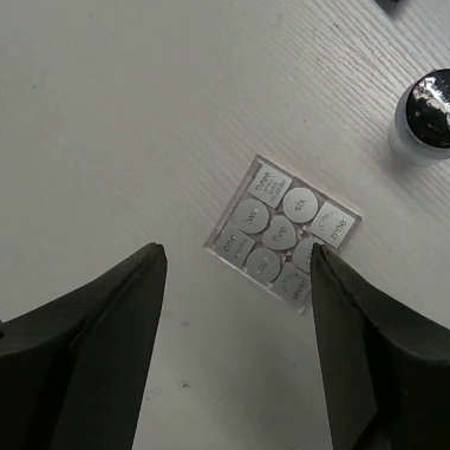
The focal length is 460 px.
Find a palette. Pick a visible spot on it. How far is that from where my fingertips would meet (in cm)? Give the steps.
Where the fingertips would meet: at (237, 255), depth ≈ 14.9 cm
Palette: at (271, 227), depth ≈ 26.6 cm
Ahead = object depth - fingertip depth = 26.6 - 14.9 = 11.7 cm
Right of the fingertips ≈ 1.5 cm
Down from the fingertips ≈ -0.3 cm
Distance = sqrt(ahead^2 + right^2 + down^2) = sqrt(11.7^2 + 1.5^2 + (-0.3)^2) = 11.8 cm
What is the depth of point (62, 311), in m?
0.09
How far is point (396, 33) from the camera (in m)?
0.26
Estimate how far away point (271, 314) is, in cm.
27.8
